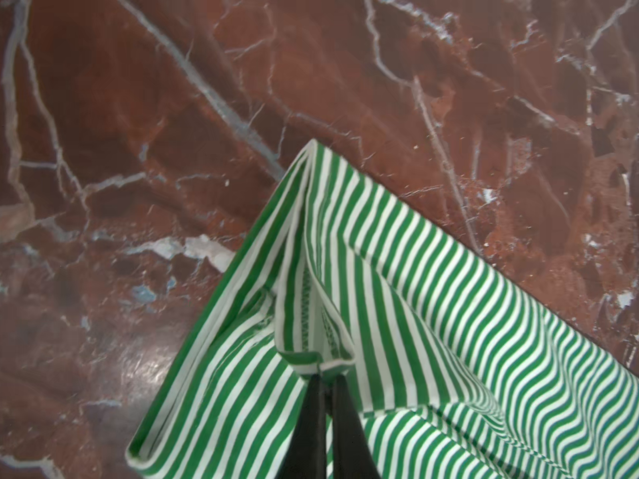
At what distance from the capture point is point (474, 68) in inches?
7.12

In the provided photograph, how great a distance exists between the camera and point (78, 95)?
0.129m

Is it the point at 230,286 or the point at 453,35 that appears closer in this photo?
the point at 230,286

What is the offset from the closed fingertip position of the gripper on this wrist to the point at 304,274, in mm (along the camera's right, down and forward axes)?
(-12, -33, 50)

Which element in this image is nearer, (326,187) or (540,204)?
(326,187)

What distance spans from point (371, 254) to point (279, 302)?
0.198 feet

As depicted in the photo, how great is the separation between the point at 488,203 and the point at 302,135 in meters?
0.137

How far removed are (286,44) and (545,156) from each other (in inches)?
7.97

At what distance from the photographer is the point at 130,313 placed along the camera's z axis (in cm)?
13.5

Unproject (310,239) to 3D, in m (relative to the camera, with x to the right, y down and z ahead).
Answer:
(-0.004, 0.000, 0.148)

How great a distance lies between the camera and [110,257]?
0.437ft

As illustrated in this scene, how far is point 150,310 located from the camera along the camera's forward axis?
137 mm

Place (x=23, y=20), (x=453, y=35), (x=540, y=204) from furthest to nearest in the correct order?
(x=540, y=204), (x=453, y=35), (x=23, y=20)

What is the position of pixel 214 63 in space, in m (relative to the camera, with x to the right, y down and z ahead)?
(-0.054, -0.085, 0.142)

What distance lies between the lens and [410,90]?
169 mm

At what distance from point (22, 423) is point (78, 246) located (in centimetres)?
7.6

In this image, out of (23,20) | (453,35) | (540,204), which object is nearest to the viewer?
(23,20)

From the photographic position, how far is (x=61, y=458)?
130 mm

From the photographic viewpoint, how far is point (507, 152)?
0.188m

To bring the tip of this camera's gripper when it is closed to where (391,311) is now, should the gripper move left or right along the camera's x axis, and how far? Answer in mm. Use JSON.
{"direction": "right", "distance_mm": 38}

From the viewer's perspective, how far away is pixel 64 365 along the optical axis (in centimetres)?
13.0

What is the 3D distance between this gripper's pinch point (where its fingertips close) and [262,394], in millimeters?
63

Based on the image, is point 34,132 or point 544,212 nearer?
point 34,132

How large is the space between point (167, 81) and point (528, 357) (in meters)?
0.277

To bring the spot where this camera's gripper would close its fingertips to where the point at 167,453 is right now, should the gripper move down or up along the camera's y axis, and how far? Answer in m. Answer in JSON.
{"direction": "down", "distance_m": 0.045}

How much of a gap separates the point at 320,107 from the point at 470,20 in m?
0.126

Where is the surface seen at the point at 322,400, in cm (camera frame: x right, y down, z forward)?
(0.1, 4.5, 8.1)
